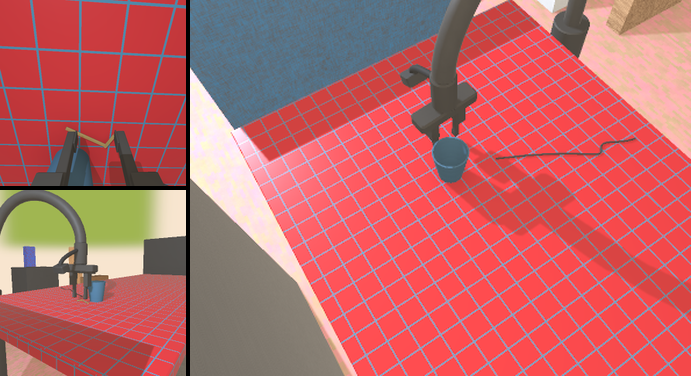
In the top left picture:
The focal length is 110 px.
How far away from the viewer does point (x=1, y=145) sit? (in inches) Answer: 6.1 in
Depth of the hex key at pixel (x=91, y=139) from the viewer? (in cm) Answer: 14.9 cm
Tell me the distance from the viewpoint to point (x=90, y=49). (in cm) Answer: 11.1 cm
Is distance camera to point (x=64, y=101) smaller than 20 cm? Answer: Yes
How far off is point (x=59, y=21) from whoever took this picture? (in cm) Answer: 10.2 cm
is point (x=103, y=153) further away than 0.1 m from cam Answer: Yes
